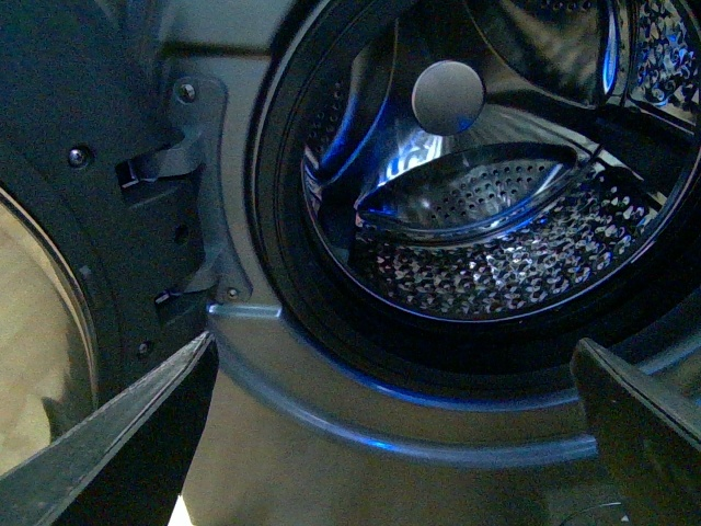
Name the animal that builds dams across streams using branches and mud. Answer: The beaver
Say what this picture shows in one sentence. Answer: It shows an open front-loading washing machine with a metal drum, viewed from between two dark gripper fingers.
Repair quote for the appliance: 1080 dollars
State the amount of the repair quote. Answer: The repair quote is 1080 dollars.
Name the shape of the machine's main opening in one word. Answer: Round
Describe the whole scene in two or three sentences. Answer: A front-loading washing machine is seen up close with its door swung open to the left. Its shiny metal drum is perforated and has no laundry in view, with bluish light reflecting off the surfaces. Two dark gripper fingers reach in from the lower corners.
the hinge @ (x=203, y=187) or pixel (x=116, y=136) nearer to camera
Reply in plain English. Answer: Pixel (x=116, y=136) is nearer the lens.
